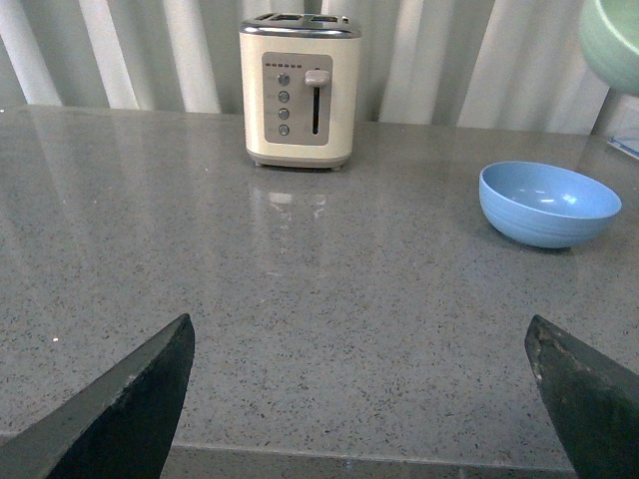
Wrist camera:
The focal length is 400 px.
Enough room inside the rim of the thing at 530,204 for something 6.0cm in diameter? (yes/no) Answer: Yes.
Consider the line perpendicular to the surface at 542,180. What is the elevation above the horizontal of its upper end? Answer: 12°.
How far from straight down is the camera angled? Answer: 58°.
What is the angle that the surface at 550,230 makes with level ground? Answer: 71°.
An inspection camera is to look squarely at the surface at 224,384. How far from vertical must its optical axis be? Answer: 0°.
